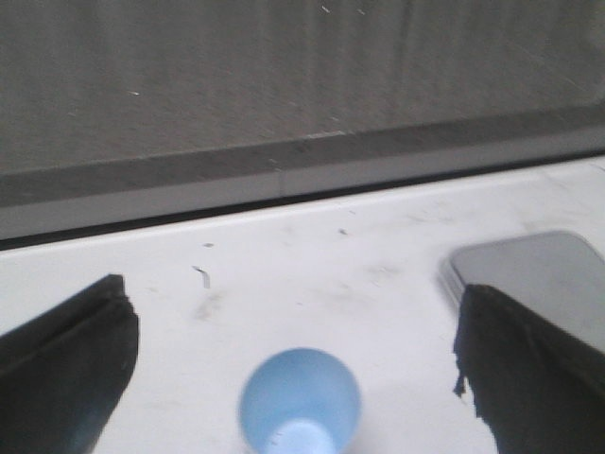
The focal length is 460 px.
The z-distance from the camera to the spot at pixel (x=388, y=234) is 20.1 inches.
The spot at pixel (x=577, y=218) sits 20.6 inches from the camera.
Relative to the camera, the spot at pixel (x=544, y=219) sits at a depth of 20.6 inches.
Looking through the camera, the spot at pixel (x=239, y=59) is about 25.9 inches away.
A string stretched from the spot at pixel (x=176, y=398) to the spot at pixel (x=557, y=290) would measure 12.9 inches.
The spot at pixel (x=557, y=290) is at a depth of 15.6 inches.
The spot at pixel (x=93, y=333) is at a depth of 3.3 inches.
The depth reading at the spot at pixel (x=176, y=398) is 14.6 inches.
